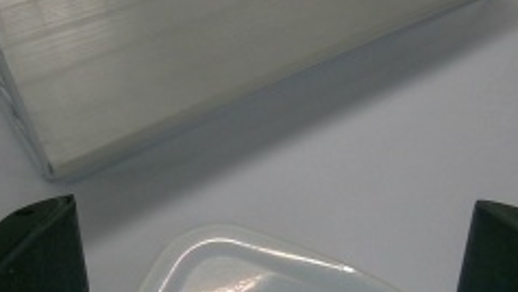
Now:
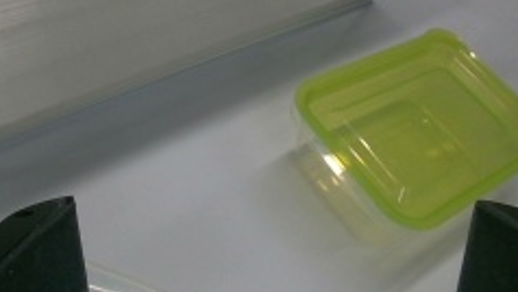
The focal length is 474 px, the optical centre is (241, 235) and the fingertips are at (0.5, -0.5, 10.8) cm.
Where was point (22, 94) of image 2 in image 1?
[173, 92]
